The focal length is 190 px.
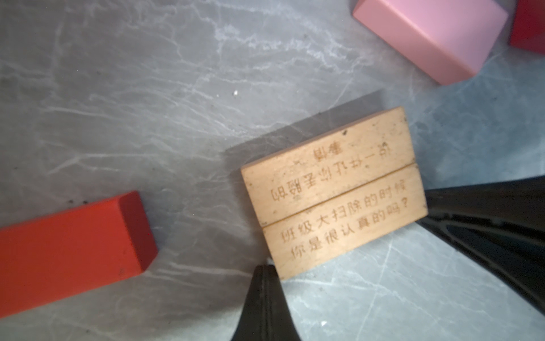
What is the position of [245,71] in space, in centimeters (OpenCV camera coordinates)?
(-0.9, -4.1, 8.7)

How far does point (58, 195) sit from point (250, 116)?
8.9cm

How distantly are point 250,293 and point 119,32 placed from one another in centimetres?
11.3

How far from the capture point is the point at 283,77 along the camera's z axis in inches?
3.50

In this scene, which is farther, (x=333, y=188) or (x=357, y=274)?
(x=357, y=274)

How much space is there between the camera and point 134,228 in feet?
0.253

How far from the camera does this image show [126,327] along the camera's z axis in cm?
9.2

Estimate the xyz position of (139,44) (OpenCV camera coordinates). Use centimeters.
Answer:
(-5.3, -4.8, 8.0)

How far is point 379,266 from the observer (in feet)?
0.350

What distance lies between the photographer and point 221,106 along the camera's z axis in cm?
8.7

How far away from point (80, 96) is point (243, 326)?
0.342ft

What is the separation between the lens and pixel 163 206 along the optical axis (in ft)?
0.290

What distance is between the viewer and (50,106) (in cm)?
7.9

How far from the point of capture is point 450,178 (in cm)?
10.6

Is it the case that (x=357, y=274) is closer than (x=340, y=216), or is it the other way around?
(x=340, y=216)

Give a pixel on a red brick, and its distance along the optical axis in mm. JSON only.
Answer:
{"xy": [70, 251], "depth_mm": 71}

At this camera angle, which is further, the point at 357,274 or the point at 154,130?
the point at 357,274

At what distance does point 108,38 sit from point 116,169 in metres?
0.051
